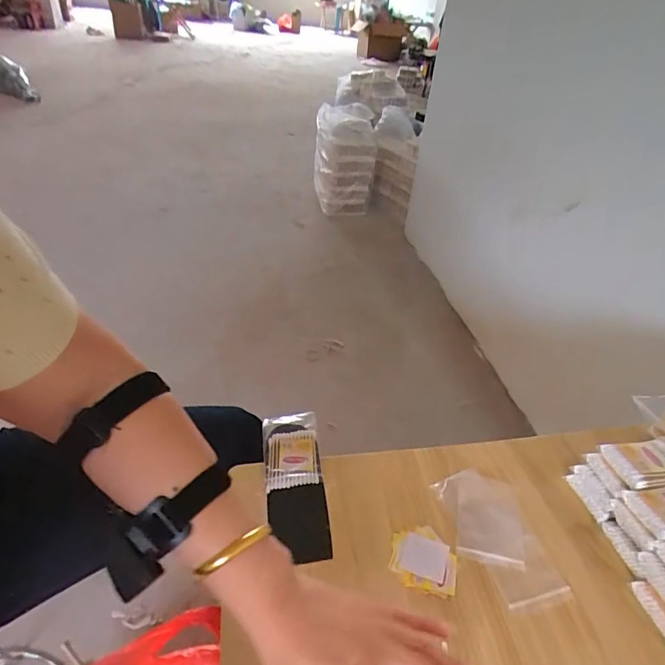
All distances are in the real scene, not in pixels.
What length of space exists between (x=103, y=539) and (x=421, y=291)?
1379 mm

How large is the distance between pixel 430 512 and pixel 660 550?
0.213m

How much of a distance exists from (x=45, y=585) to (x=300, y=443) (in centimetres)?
29.3

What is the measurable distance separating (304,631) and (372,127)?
8.251 ft

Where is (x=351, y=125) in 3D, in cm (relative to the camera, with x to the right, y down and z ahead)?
(10.3, -109.4, 236.5)

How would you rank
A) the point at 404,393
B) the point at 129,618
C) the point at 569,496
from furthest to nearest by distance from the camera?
the point at 404,393 → the point at 129,618 → the point at 569,496

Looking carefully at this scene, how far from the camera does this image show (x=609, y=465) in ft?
1.611

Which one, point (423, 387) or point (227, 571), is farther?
point (423, 387)

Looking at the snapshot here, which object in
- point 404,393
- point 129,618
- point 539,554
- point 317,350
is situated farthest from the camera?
point 317,350

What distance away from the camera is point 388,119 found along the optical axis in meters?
2.410

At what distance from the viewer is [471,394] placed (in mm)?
1302

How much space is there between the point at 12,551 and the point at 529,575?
517mm

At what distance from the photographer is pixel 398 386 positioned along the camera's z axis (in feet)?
4.418

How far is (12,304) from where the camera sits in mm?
252

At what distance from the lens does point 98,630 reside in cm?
82.1

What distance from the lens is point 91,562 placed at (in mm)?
500

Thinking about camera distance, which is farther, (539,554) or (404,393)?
(404,393)

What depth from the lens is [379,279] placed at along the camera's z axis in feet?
5.775

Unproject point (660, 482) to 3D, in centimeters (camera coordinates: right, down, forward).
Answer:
(34.1, 15.6, 46.4)

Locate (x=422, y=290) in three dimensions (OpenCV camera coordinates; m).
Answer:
(0.343, -0.161, 1.698)

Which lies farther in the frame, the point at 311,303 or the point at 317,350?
the point at 311,303

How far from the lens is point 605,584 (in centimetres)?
44.3

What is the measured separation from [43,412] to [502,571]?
42.6 cm
